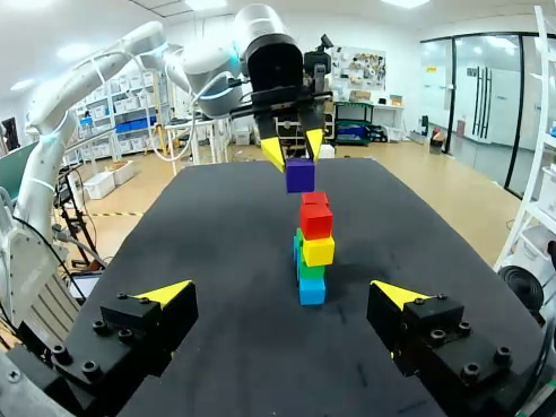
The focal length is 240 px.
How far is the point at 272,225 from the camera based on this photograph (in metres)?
0.457

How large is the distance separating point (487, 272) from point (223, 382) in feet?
1.409

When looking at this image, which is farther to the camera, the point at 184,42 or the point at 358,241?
the point at 184,42

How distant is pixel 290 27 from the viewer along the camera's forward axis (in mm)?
3382

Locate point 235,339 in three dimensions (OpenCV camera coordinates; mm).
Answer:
(-50, 152, 244)

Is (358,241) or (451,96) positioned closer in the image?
(358,241)

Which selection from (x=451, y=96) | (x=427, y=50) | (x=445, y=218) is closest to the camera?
(x=445, y=218)

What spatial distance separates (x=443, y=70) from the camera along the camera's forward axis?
10.402ft

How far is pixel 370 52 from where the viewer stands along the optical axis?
3647 millimetres

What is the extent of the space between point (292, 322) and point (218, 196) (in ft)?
1.290

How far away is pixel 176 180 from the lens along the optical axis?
688 mm

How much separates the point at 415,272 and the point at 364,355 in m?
0.168

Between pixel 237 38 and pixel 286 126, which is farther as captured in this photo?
pixel 286 126

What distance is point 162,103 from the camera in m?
3.635

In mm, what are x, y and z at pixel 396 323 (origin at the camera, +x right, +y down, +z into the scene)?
(41, 42, 70)

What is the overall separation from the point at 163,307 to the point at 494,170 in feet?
13.970

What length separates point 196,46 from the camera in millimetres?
326

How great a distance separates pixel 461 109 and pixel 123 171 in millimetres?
5508

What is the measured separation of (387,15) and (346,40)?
100.6 centimetres

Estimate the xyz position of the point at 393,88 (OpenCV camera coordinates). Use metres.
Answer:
(2.321, -2.426, 3.984)

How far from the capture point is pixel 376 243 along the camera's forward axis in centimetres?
39.0

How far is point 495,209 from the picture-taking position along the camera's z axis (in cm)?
183.6

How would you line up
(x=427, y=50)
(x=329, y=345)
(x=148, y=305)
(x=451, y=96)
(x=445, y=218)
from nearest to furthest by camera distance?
(x=148, y=305) → (x=329, y=345) → (x=445, y=218) → (x=451, y=96) → (x=427, y=50)
